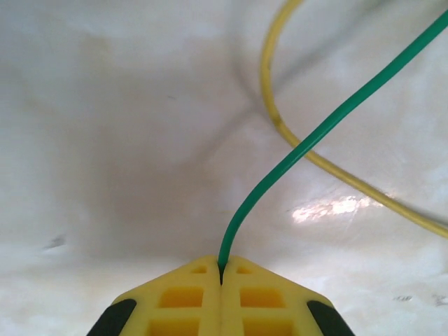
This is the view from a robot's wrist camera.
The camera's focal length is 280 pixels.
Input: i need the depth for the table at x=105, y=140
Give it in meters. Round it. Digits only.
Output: 0.09
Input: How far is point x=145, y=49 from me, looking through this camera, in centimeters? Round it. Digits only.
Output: 8
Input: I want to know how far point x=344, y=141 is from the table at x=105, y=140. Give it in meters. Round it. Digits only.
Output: 0.08
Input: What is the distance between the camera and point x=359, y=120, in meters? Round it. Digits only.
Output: 0.09
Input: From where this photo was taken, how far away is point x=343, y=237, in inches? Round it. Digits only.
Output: 4
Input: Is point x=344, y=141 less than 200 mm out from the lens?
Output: yes
